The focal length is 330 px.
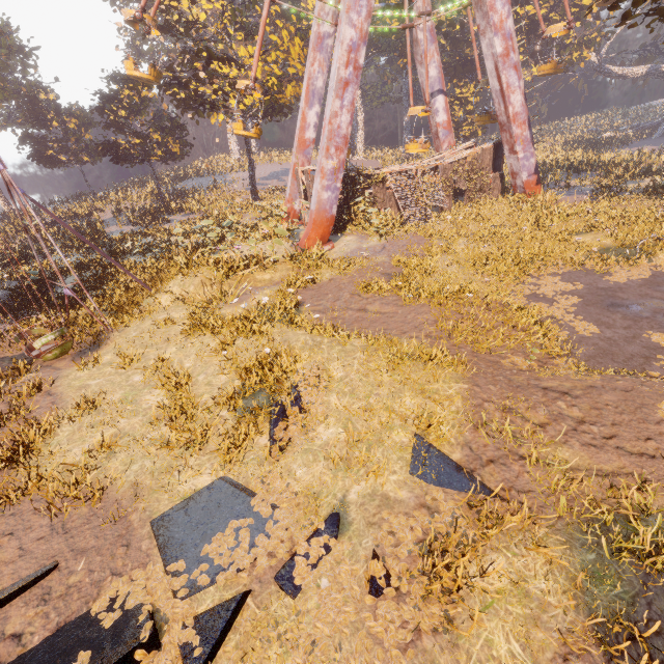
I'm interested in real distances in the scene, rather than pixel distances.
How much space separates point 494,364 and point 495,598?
213 inches

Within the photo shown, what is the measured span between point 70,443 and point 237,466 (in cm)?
432

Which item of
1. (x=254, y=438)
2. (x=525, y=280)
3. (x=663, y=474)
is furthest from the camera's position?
(x=525, y=280)

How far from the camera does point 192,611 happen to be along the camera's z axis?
4.46 m

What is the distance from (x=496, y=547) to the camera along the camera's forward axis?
178 inches

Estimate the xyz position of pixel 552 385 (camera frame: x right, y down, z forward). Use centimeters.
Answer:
(477, 116, 718)

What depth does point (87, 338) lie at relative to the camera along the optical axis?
12.6 metres

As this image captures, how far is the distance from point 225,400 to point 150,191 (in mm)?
43833

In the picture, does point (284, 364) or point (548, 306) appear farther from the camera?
point (548, 306)

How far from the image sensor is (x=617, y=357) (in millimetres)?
8406

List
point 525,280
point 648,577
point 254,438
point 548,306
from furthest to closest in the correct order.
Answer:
point 525,280 > point 548,306 > point 254,438 > point 648,577

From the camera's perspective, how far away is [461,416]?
6.55 metres

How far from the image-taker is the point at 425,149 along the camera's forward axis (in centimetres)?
2255

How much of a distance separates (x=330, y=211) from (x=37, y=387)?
48.5 ft

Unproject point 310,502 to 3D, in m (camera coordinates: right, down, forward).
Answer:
(-0.36, 2.89, 5.62)

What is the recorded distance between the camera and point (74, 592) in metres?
4.86

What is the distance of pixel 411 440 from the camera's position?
623cm

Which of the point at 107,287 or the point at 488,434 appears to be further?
the point at 107,287

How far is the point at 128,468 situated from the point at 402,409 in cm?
566

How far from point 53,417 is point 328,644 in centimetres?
836

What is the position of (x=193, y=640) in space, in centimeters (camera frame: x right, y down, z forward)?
(-173, 385, 414)

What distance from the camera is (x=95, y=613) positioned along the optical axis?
4574 mm
